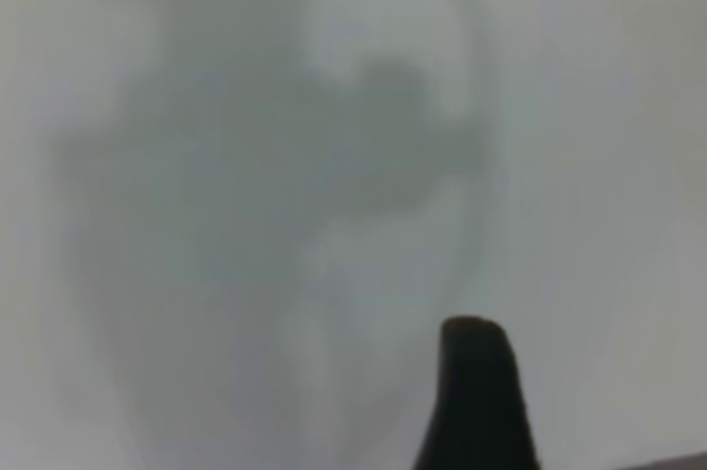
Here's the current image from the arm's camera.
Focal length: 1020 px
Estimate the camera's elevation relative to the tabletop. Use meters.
about 0.398 meters

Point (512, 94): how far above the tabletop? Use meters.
about 0.000 meters

